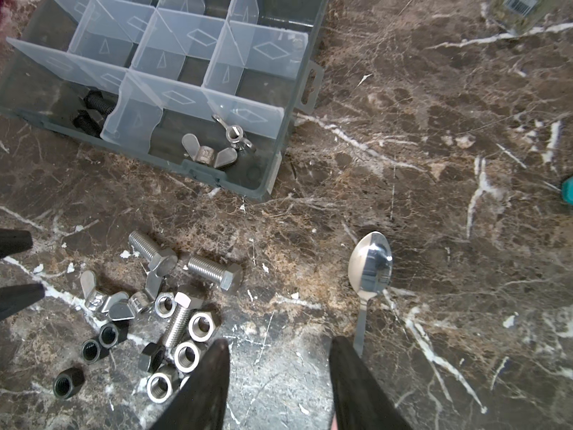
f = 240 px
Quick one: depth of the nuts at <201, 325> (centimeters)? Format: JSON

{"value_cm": 22.5}

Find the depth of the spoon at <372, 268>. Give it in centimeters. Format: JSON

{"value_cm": 19.9}

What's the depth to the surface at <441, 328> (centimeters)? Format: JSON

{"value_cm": 20.5}

